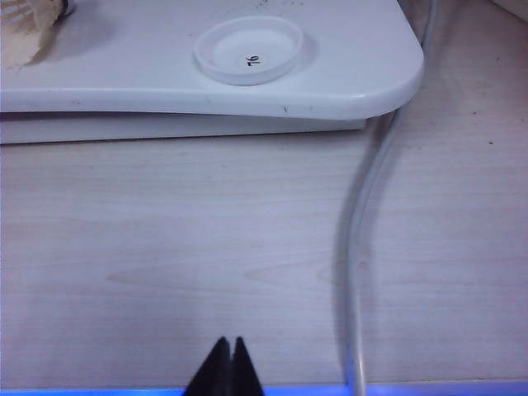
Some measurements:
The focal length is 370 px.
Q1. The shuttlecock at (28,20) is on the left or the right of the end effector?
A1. Left!

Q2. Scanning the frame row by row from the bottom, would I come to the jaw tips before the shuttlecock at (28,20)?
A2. Yes

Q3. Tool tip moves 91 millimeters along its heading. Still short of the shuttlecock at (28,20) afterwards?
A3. yes

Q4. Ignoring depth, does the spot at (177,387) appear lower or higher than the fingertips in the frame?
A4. Lower

